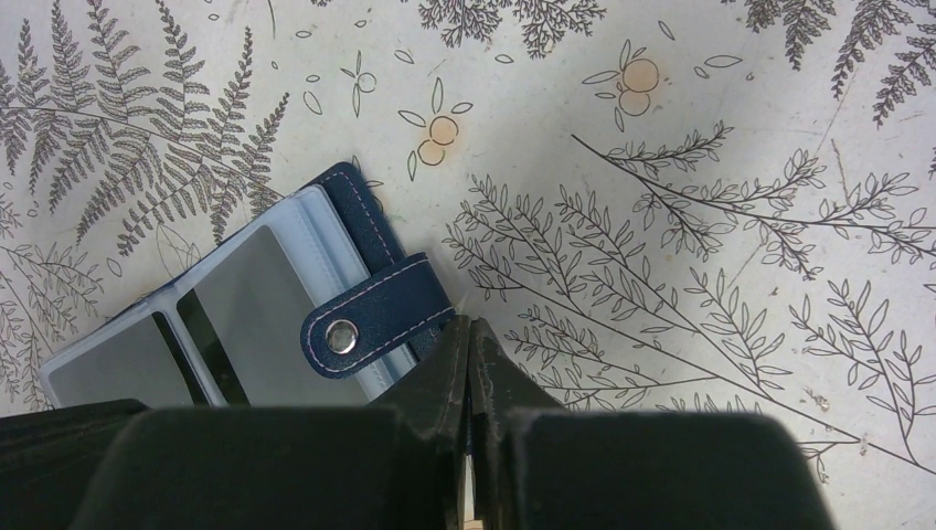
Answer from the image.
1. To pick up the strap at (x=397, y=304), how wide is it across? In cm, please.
I'd put it at 2.0 cm.
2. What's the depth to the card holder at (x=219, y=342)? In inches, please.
Approximately 6.5 in.
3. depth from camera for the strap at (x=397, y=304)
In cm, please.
I'd say 13.7 cm.
